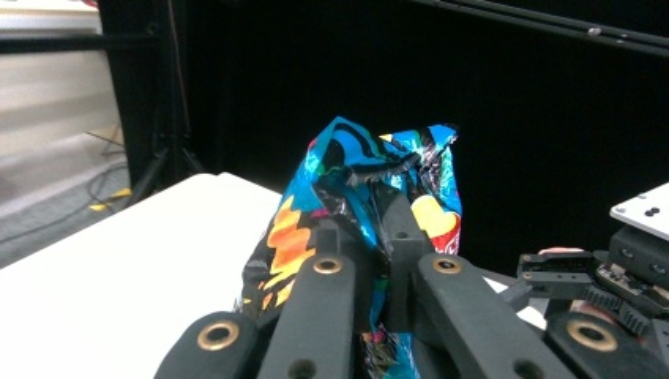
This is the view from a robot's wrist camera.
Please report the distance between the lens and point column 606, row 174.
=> Approx. 979 mm.
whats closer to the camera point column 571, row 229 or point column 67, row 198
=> Point column 571, row 229.
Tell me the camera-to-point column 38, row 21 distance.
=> Approx. 1150 mm.
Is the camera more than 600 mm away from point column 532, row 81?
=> Yes.
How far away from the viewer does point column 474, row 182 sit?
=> Approx. 1144 mm.
